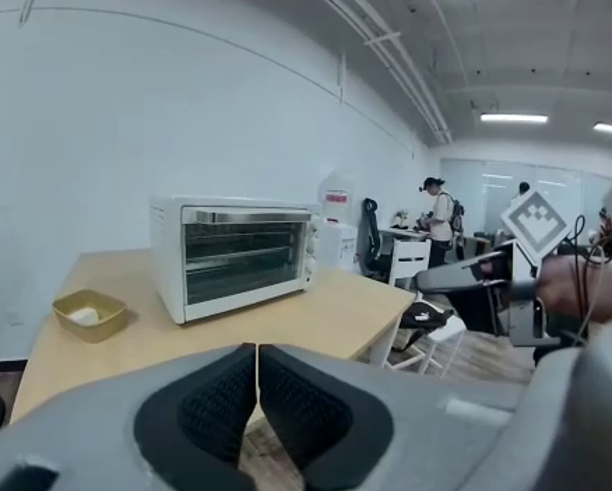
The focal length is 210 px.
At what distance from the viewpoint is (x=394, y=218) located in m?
3.445

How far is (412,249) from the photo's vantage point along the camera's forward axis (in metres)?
1.385

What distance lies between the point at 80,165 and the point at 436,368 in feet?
8.292

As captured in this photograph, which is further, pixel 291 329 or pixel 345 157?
pixel 345 157

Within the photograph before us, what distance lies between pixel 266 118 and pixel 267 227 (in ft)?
4.217

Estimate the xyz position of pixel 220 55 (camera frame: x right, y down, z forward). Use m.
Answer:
(-0.505, -1.296, 1.047)

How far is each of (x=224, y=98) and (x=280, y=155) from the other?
0.592 metres

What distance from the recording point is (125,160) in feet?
2.621

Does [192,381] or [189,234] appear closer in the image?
[192,381]

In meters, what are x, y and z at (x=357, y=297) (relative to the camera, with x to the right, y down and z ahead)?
(0.164, 0.162, 0.670)

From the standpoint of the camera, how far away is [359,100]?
2.302m

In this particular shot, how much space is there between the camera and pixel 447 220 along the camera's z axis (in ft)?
8.710

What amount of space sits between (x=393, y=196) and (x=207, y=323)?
342.9cm

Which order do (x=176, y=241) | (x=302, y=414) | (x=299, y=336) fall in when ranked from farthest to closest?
1. (x=299, y=336)
2. (x=176, y=241)
3. (x=302, y=414)

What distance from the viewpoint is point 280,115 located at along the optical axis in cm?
150.2

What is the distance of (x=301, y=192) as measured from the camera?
180.7 cm

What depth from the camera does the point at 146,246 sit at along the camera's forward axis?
966 mm

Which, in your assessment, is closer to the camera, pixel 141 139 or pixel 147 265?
pixel 147 265

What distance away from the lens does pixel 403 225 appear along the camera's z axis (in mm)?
3411

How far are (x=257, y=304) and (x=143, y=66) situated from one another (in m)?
1.402

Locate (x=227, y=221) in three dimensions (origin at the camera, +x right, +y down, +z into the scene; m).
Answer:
(-0.138, -0.043, 0.353)

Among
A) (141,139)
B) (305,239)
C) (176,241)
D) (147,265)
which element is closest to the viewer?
(176,241)

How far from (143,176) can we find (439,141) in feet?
18.994
